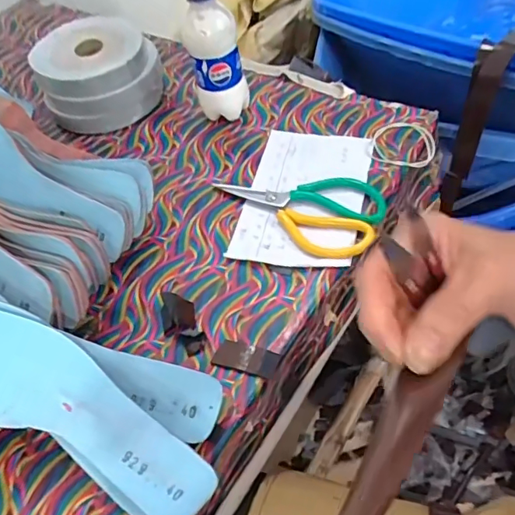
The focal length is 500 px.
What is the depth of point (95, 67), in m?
0.590
